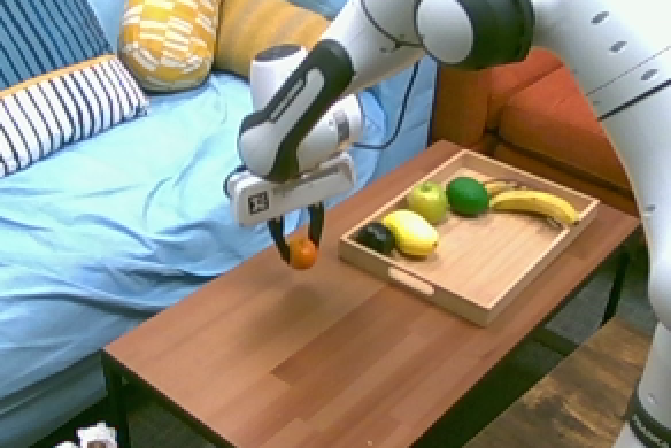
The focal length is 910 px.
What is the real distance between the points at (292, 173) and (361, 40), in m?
0.219
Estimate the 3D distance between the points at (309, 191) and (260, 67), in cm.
22.1
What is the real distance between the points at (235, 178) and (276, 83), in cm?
16.2
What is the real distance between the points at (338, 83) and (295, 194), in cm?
34.4
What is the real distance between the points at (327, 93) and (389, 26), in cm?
11.0
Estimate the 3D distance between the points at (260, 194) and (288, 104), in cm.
26.1
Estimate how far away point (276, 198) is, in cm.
135.4
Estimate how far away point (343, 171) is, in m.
1.379
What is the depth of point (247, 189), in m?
1.324
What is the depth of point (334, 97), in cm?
105.7
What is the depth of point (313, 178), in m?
1.367
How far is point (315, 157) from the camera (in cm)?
118.9
